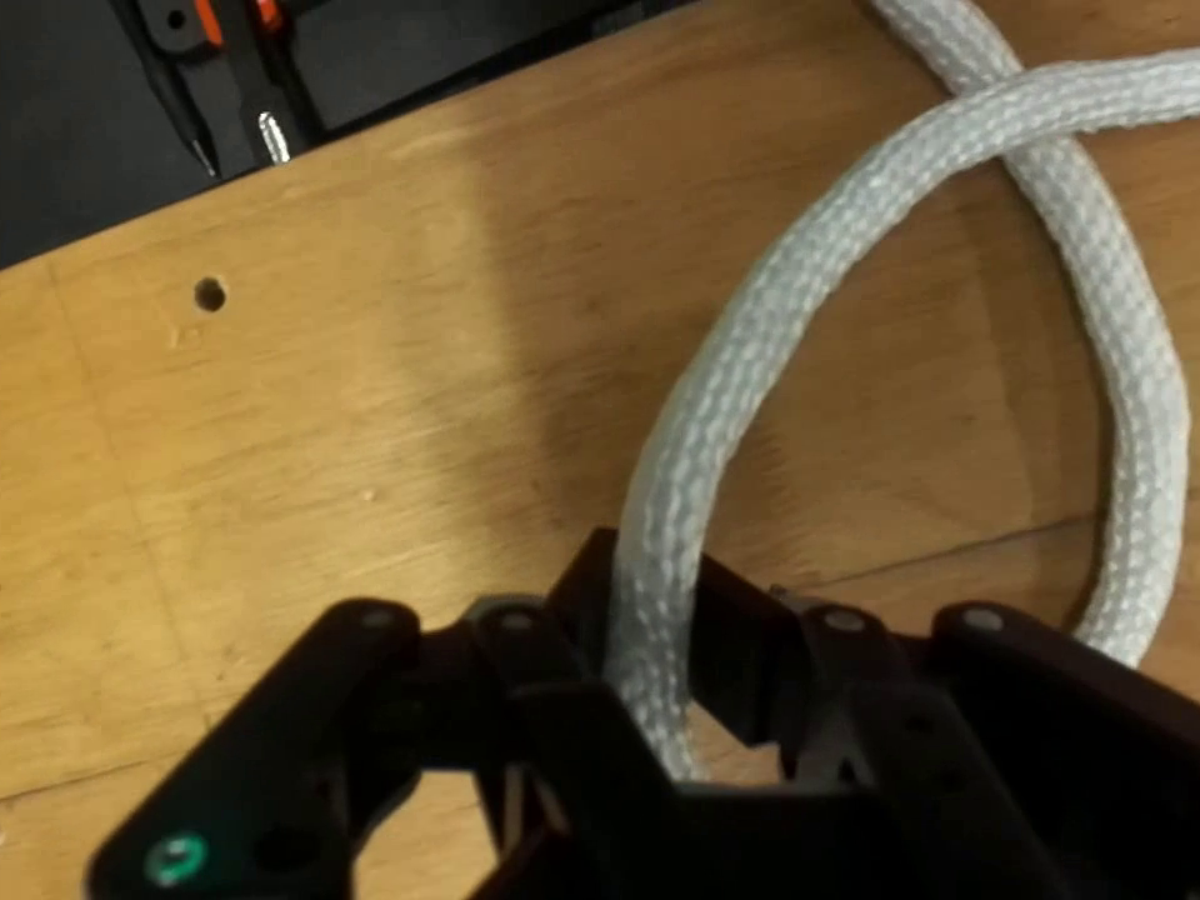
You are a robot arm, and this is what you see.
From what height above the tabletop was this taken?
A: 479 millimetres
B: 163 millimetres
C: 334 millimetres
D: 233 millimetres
D: 233 millimetres
